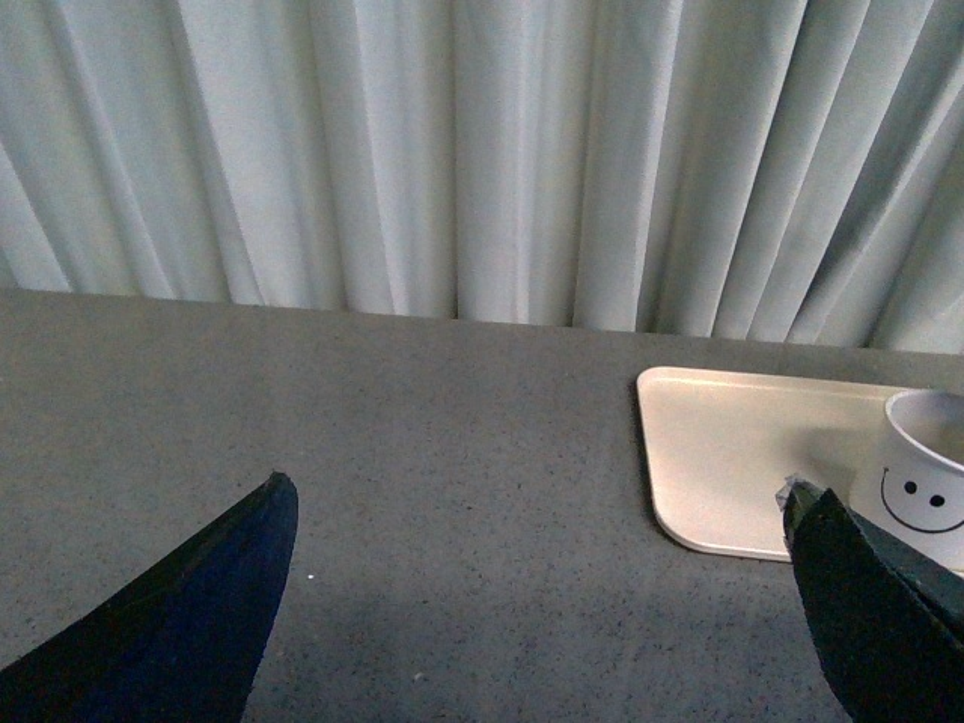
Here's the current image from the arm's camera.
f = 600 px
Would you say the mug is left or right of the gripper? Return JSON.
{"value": "right"}
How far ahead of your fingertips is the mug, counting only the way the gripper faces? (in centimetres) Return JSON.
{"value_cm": 20.6}
